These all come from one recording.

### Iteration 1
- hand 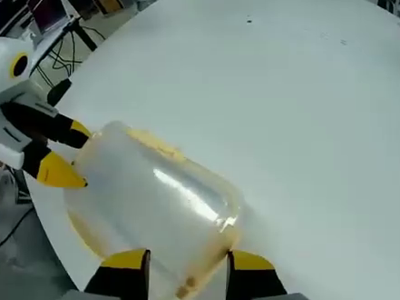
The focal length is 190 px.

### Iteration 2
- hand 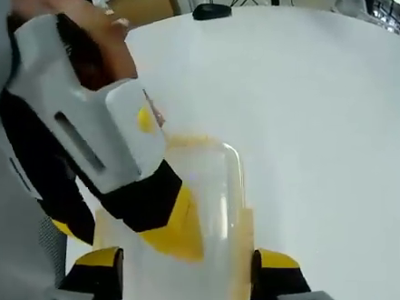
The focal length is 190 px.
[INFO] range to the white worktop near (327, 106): 22.7 centimetres
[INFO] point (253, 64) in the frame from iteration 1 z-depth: 27.7 centimetres
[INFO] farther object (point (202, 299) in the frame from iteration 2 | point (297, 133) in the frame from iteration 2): point (297, 133) in the frame from iteration 2
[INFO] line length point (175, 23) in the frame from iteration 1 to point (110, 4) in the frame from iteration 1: 414.0 centimetres
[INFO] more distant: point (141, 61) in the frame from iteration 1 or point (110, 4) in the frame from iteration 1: point (110, 4) in the frame from iteration 1
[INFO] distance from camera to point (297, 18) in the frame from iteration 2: 35.8 centimetres
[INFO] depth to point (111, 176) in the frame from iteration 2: 5.9 centimetres
